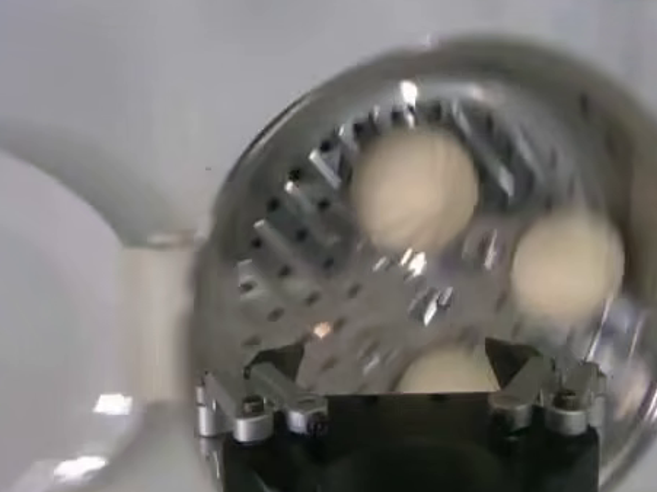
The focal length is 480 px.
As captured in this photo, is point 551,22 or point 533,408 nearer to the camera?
point 533,408

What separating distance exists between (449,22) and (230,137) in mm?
224

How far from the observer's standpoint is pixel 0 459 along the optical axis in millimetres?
434

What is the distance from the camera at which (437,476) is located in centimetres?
11.7

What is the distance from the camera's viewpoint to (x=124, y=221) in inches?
16.72

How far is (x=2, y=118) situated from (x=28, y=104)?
0.02 metres

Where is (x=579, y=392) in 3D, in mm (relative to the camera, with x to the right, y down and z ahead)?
(82, 48, 149)

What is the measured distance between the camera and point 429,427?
14.2 cm

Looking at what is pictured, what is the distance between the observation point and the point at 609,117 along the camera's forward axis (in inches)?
11.17

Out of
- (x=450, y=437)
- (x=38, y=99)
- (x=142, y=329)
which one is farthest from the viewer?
(x=38, y=99)

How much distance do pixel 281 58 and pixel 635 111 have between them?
28.0 cm

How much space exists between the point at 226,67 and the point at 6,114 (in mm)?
168

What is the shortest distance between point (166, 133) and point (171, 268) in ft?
0.68

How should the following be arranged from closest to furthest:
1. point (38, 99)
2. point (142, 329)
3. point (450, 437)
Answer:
point (450, 437) < point (142, 329) < point (38, 99)

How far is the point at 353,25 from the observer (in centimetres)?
42.2

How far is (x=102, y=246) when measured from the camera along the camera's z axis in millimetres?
409

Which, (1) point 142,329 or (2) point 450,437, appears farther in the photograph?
(1) point 142,329

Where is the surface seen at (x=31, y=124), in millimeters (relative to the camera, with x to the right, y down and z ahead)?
(-228, -94, 402)

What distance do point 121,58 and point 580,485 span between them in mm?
421

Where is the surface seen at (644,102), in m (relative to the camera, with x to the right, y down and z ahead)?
(0.335, -0.152, 0.473)

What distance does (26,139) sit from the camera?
1.325 feet

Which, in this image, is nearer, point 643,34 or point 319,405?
point 319,405

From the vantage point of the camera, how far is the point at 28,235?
1.330 feet
